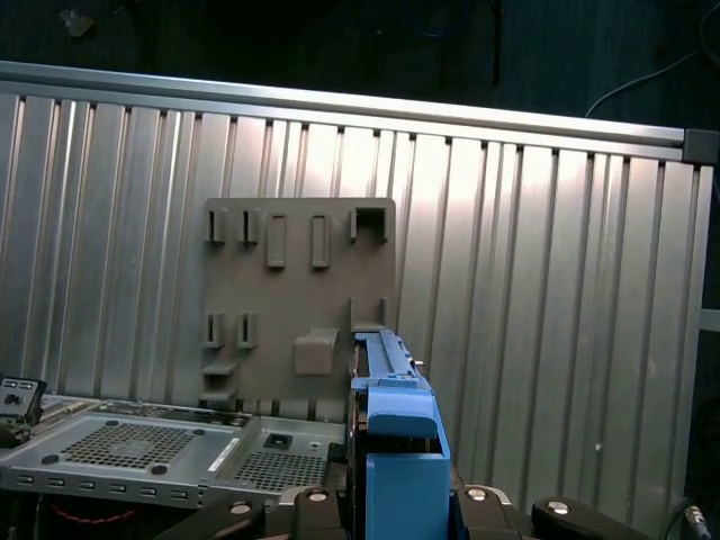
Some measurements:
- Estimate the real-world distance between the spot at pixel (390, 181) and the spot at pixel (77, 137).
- roughly 35.1 centimeters
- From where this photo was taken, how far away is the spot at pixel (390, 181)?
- Estimated at 49.0 centimeters.
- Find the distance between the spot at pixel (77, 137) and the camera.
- 48.9 centimeters, roughly.
